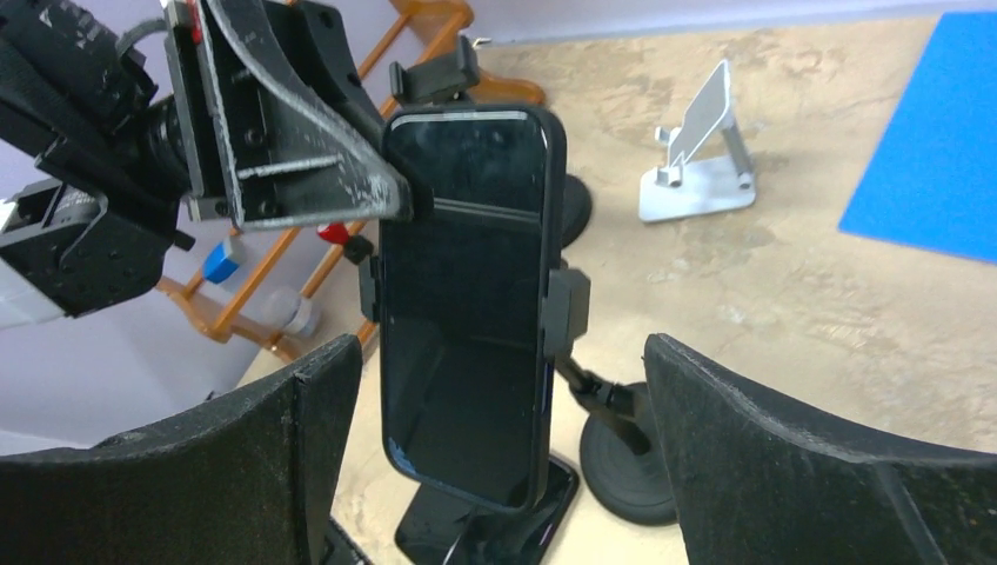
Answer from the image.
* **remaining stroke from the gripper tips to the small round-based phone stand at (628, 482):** 5 centimeters
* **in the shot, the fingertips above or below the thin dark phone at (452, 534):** Above
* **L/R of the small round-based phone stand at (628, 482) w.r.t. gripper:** Right
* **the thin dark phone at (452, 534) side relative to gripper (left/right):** Left
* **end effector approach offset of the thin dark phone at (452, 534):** 3 centimeters
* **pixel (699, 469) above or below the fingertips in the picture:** Below
